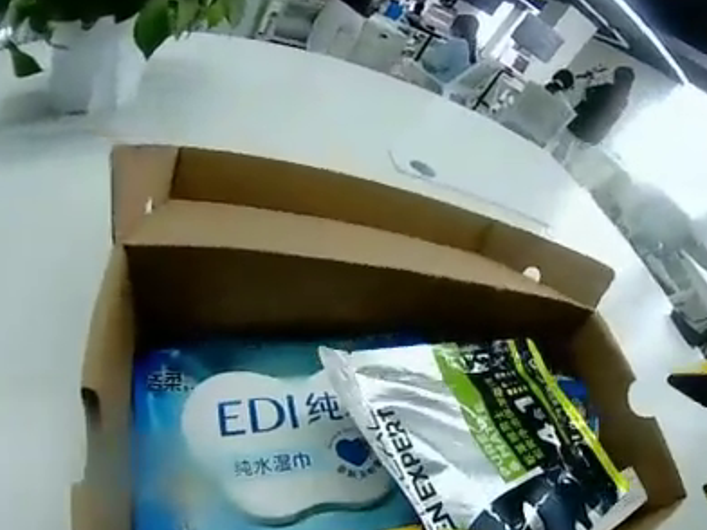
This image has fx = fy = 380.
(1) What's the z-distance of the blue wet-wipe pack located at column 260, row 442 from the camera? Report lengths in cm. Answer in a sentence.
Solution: The blue wet-wipe pack located at column 260, row 442 is at a depth of 14.6 cm.
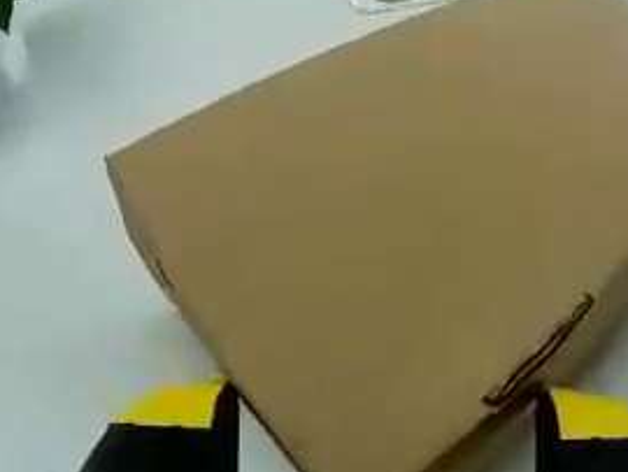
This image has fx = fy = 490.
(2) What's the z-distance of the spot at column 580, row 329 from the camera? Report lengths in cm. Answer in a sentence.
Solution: The spot at column 580, row 329 is at a depth of 10.8 cm.
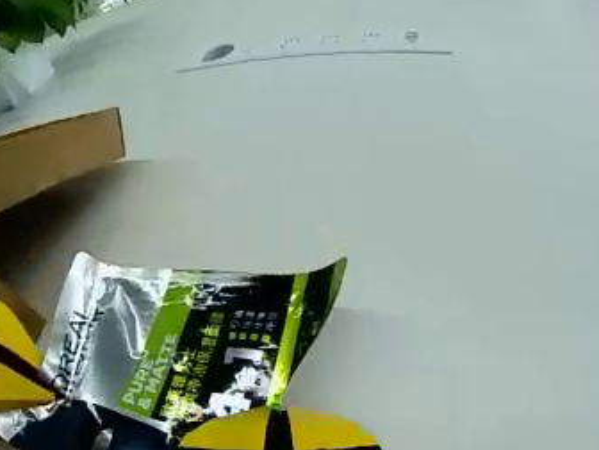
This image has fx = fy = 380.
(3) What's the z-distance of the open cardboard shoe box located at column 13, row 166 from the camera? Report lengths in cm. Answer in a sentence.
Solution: The open cardboard shoe box located at column 13, row 166 is at a depth of 16.4 cm.
